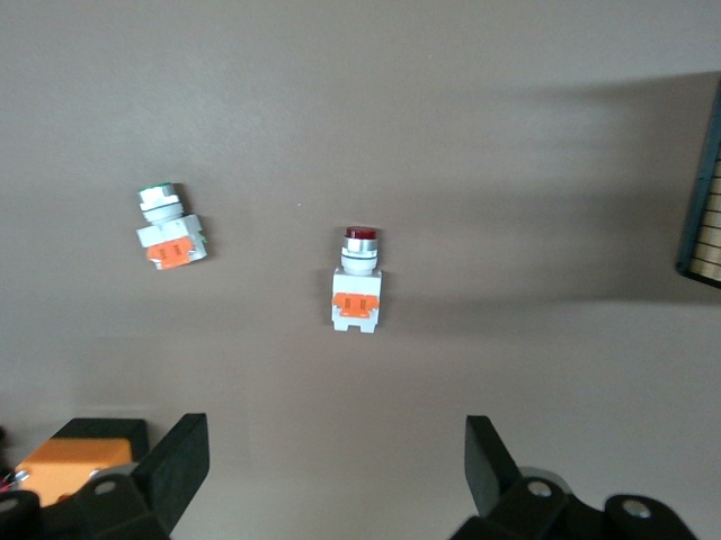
Prompt: Along the viewing direction, how far away is point (192, 135), in inches? A rough figure will do.
Response: 13 inches

Prompt: Estimate how far from the lens point (558, 500) is. (in inches) A rough figure will do.
Response: 4 inches

Prompt: What's the z-distance of point (652, 314) from the camera, in inches? A rough figure will do.
Response: 15 inches

Prompt: I need to know which is nearer the camera, point (343, 272) or point (196, 439).
Response: point (196, 439)

Prompt: What's the distance between point (558, 500) and point (196, 439), in inches? A rough figure will do.
Response: 4 inches

Prompt: Please compute the straight-line distance between point (456, 303) and point (192, 135). (in inches) A rough figure will do.
Response: 10 inches

